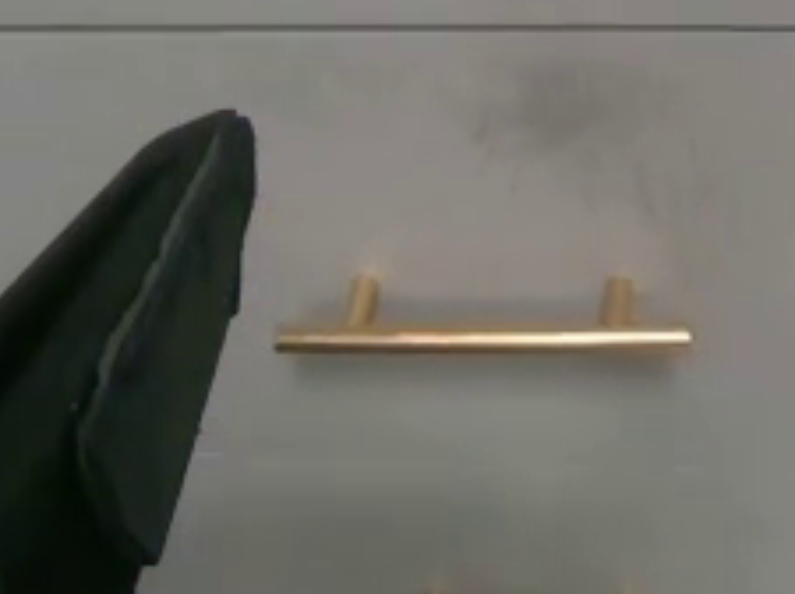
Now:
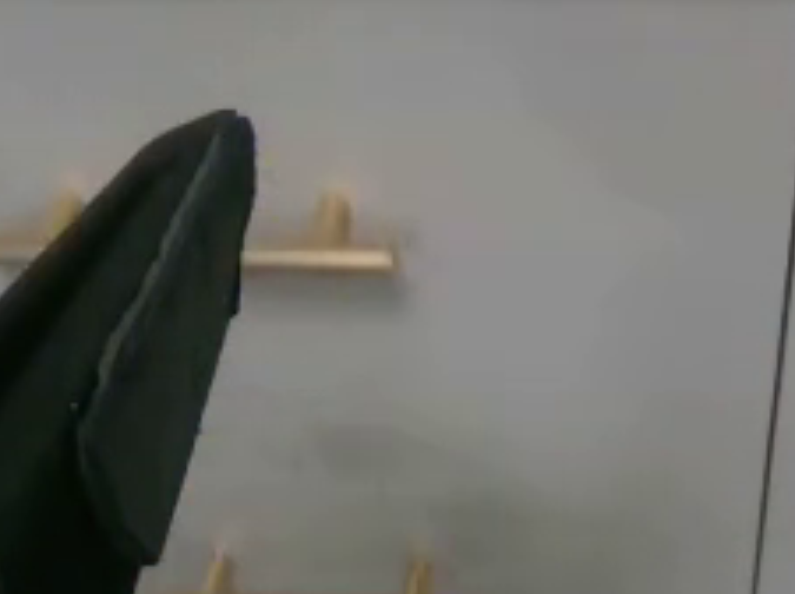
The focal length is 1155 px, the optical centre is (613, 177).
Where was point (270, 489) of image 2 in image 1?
[416, 250]
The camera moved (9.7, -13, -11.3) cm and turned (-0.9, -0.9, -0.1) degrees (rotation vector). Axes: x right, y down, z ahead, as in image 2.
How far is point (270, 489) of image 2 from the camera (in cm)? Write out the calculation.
Match in image 1: (416, 250)
Lens distortion: small
Without the rotation = (416, 250) rotated by (0.9, 0.9, 0.1) degrees = (435, 231)
Disparity in y = 231 − 489 = -258 px
Pixels from centre = 231 − 177 = 54 px
Depth = (focal length × move down − pixels from centre × move ahead) / disparity = (1155 × (-13) − 54 × (-11.3)) / (-258) = (-15015 − (-610.2)) / (-258) = -14404.8 / (-258) = 55.8 cm
